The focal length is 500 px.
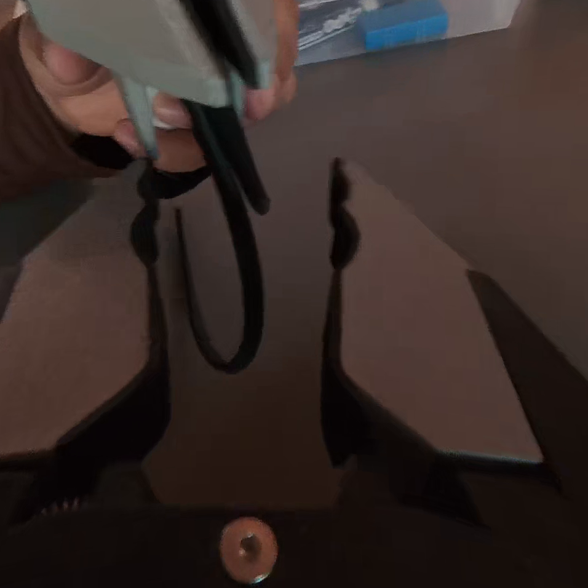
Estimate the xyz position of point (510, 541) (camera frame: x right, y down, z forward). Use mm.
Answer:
(23, 26, 63)

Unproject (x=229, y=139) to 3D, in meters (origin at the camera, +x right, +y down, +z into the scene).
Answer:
(-0.014, -0.034, 0.101)

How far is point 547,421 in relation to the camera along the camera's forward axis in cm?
7.4

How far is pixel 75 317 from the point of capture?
8.0 cm

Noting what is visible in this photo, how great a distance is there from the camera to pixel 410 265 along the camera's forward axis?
0.318 ft

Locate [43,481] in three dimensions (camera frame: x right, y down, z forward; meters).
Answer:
(-0.031, 0.022, 0.063)

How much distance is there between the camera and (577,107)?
0.299 m

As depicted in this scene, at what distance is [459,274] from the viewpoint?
0.096 m

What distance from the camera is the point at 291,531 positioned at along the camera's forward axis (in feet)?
0.185

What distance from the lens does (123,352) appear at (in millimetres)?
76

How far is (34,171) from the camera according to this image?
0.280 metres

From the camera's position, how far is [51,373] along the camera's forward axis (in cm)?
7.2
